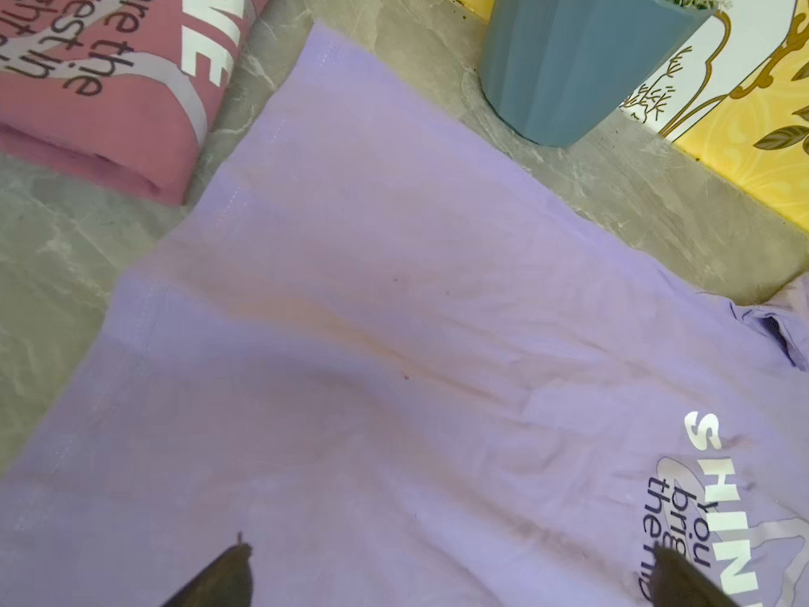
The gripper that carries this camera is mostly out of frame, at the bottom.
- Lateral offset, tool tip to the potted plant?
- Right: 8.2 centimetres.
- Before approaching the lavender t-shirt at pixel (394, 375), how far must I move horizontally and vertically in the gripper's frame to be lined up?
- Left: 2.8 centimetres, then down: 3.1 centimetres.
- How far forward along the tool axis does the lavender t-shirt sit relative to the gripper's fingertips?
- 13.2 centimetres.
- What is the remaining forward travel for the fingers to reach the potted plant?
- 24.2 centimetres.
